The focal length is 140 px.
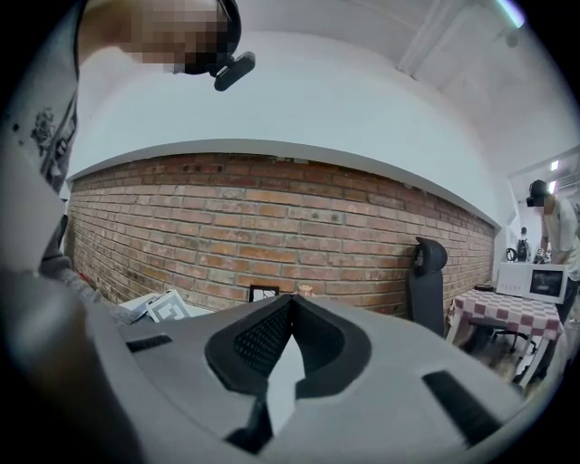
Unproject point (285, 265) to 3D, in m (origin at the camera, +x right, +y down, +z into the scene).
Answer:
(-0.027, 0.143, 0.527)

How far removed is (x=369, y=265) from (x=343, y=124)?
61.1cm

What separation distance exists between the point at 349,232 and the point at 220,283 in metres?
0.578

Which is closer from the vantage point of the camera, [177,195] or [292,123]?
[292,123]

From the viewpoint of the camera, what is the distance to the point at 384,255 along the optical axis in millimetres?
560

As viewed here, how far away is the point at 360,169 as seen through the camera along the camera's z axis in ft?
1.785

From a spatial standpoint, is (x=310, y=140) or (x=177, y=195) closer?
(x=310, y=140)

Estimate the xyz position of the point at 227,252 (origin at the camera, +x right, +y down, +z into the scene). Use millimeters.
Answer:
(-261, 95, 515)

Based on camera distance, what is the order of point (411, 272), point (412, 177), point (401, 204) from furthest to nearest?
point (401, 204) > point (412, 177) > point (411, 272)

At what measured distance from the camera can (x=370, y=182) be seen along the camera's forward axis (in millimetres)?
590

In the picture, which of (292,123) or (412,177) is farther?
(412,177)

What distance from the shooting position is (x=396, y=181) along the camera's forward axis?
0.601m

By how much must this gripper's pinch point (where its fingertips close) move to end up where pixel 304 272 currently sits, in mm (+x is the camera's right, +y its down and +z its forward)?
(59, 120, 422)

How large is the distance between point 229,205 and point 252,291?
1.176 feet

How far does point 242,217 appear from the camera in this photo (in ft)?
1.761

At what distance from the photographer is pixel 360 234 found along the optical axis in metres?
0.562

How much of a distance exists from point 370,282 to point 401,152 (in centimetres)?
60.8

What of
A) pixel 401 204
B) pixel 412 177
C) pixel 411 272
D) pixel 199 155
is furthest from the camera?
pixel 401 204

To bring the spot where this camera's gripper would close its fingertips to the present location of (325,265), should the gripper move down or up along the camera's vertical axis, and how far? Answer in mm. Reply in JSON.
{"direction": "down", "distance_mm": 98}

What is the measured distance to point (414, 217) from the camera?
0.591 meters

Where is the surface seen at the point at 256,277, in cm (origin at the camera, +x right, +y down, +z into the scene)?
(-14.2, 19.3, 51.2)

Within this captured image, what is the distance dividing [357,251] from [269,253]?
37.2cm

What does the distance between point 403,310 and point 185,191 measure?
1241 mm

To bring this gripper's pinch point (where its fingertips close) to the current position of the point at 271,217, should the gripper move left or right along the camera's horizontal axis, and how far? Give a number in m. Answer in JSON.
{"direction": "left", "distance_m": 0.076}

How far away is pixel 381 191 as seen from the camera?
589 mm

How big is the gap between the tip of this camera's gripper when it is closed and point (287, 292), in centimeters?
45.6

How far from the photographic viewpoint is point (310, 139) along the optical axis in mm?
443
